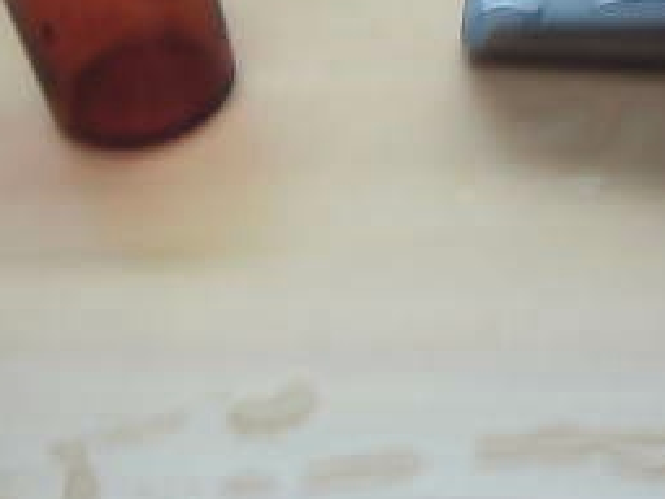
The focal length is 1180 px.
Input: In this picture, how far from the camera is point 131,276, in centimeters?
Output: 26.4 centimeters
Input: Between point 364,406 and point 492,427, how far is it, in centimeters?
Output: 2.5 centimeters
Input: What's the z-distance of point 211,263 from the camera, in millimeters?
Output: 263 millimeters
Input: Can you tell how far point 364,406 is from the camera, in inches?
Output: 9.1 inches
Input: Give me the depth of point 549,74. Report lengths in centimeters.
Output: 28.8 centimeters
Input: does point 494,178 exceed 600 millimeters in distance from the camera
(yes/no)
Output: No
